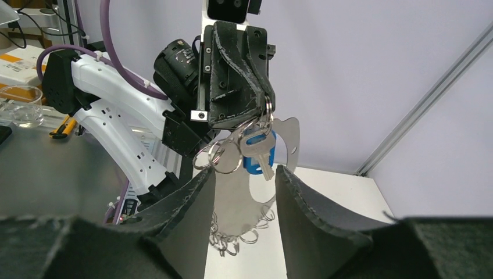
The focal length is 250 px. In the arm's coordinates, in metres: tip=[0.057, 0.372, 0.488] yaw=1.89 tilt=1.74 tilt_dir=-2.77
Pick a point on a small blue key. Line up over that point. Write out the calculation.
Small blue key: at (250, 164)
Where the gripper would land: below the picture
Error right in the picture ≈ 0.008 m
Error up in the picture ≈ 0.021 m
Picture right, in the arm's axes = (cos(yaw), sin(yaw)) = (cos(1.89), sin(1.89)) = (-0.314, 0.949)
Picture up, in the arm's axes = (-sin(yaw), cos(yaw)) = (-0.949, -0.314)
Move = error right · picture right + error up · picture up = 0.008 · (-0.314, 0.949) + 0.021 · (-0.949, -0.314) = (-0.022, 0.001) m
New position = tip + move = (0.057, 0.372) + (-0.022, 0.001) = (0.035, 0.373) m
Distance to move = √((-0.022)² + 0.001²) = 0.022 m
Already lined up (within 0.02 m)? 0.022 ≥ 0.02, so no
